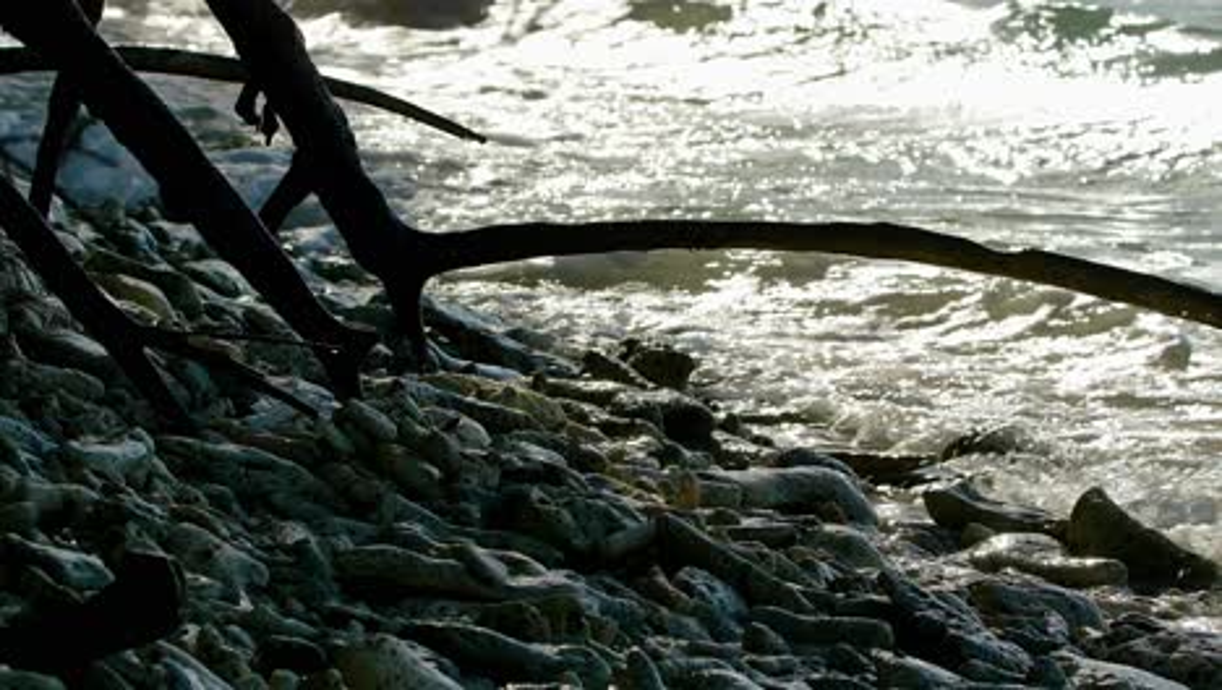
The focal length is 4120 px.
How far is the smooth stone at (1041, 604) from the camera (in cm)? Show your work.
Opposite edges: (966, 588), (1103, 618)
Actual size ≈ 24.0 cm
Size in the image = sqrt((1103 - 966)^2 + (618 - 588)^2) = 140 px
Depth = focal length * actual size / size in the image = 4120 * 24.0 / 140 = 706.3 cm
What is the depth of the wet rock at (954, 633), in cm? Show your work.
Opposite edges: (885, 593), (1030, 657)
Actual size ≈ 23.5 cm
Size in the image = sqrt((1030 - 885)^2 + (657 - 593)^2) = 158 px
Depth = focal length * actual size / size in the image = 4120 * 23.5 / 158 = 612.8 cm
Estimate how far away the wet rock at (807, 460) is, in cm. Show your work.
Opposite edges: (769, 459), (855, 472)
Actual size ≈ 18.5 cm
Size in the image = sqrt((855 - 769)^2 + (472 - 459)^2) = 87 px
Depth = focal length * actual size / size in the image = 4120 * 18.5 / 87 = 876.1 cm
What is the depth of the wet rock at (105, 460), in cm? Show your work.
Opposite edges: (71, 457), (154, 443)
Actual size ≈ 10.9 cm
Size in the image = sqrt((154 - 71)^2 + (457 - 443)^2) = 84 px
Depth = focal length * actual size / size in the image = 4120 * 10.9 / 84 = 534.6 cm
